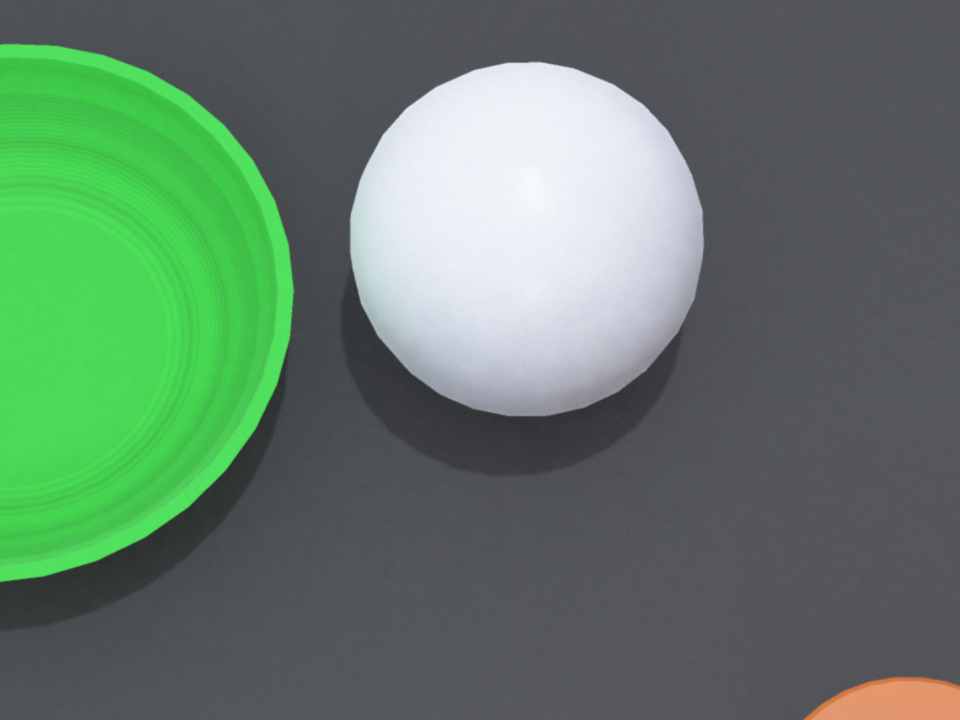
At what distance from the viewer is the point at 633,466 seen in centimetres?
58.8

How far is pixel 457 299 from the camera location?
0.54m

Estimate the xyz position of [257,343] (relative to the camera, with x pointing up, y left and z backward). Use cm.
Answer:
(0.3, 4.3, -58.0)

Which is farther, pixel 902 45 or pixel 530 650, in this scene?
pixel 902 45

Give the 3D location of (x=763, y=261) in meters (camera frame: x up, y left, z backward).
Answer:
(0.020, -0.058, -0.605)

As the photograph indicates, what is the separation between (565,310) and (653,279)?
1.9cm

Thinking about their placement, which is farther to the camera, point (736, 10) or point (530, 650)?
point (736, 10)

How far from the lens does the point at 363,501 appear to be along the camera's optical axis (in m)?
0.59

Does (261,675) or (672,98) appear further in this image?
(672,98)

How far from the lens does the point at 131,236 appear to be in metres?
0.60

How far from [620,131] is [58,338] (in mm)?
127

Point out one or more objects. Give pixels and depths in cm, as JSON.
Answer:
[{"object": "ball", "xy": [526, 239], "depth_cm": 53.6}]

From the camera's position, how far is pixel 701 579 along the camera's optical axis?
1.897 ft

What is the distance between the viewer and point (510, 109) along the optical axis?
545 millimetres

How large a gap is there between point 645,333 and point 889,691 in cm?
8.3

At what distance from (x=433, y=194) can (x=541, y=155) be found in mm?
21

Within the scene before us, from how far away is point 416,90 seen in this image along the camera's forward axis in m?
0.62

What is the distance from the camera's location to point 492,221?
53.7 centimetres
